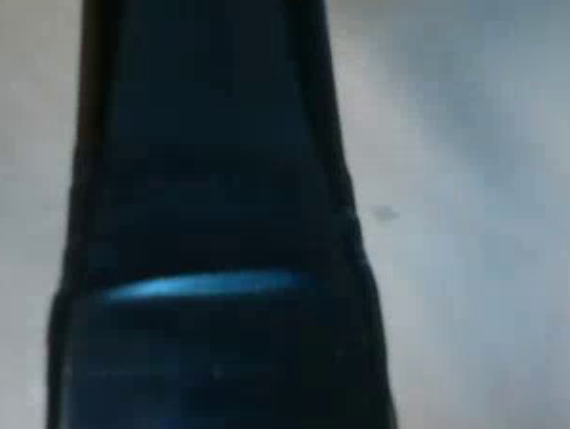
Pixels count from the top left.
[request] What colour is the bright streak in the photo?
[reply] Light blue
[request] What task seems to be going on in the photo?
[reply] Unclear; only a dark object close up
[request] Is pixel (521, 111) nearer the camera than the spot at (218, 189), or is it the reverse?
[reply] the spot at (218, 189)
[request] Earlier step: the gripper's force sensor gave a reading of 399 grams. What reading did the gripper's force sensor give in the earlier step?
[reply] 399 grams
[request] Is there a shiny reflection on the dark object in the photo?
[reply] Yes, a bright streak shines across the dark object.
